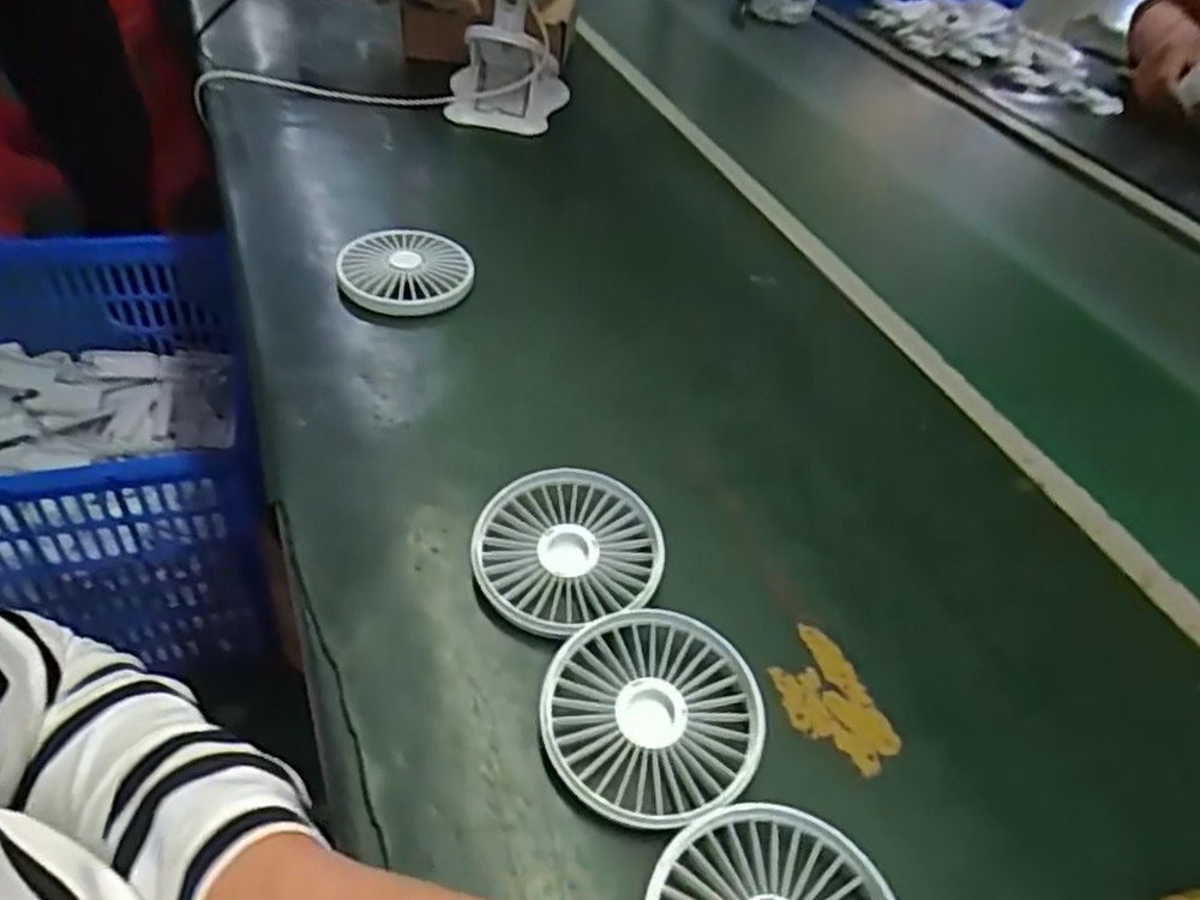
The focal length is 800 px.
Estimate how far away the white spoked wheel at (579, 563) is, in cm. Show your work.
Endpoints: (469, 553), (665, 553)
Actual size: about 9.4 cm
Apparent size = 665 - 469 = 196 px
Depth = focal length * actual size / apparent size = 800 * 9.4 / 196 = 38.4 cm
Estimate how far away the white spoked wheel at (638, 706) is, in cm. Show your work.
Endpoints: (539, 719), (766, 719)
Actual size: about 9.3 cm
Apparent size = 766 - 539 = 227 px
Depth = focal length * actual size / apparent size = 800 * 9.3 / 227 = 32.8 cm
